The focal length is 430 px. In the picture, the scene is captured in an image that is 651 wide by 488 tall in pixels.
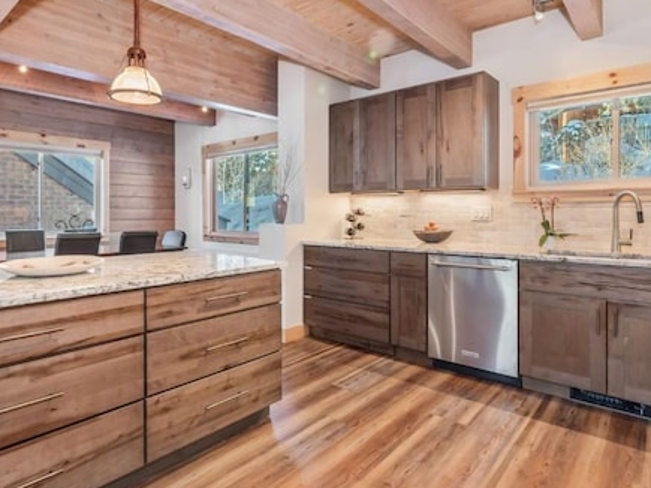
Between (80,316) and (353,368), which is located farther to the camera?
(353,368)

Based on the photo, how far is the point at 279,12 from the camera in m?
3.08

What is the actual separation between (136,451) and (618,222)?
3251 millimetres

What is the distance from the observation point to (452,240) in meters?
3.90

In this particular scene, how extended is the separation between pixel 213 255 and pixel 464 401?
5.89ft

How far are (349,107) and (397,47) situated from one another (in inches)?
26.6

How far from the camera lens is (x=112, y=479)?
1697 millimetres

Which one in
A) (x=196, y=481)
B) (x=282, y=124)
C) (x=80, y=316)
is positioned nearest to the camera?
(x=80, y=316)

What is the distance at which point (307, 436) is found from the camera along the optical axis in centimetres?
232

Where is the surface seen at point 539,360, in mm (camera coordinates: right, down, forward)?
(1344, 727, 2961)

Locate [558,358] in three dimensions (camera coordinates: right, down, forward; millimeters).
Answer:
(1427, 698, 2890)

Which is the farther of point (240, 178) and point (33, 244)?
point (240, 178)

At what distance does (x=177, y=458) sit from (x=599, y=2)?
3868 millimetres

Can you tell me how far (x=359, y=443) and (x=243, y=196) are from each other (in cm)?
391

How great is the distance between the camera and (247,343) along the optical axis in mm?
2228

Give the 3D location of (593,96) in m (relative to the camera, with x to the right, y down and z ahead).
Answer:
(1.92, -1.07, 3.27)

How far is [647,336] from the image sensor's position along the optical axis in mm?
2618

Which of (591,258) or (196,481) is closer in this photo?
(196,481)

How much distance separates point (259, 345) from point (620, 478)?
67.4 inches

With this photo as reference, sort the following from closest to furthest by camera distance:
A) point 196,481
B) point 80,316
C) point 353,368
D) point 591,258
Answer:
point 80,316, point 196,481, point 591,258, point 353,368

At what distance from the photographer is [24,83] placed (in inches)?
149

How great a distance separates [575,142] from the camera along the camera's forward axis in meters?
3.40

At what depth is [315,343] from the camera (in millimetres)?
3920
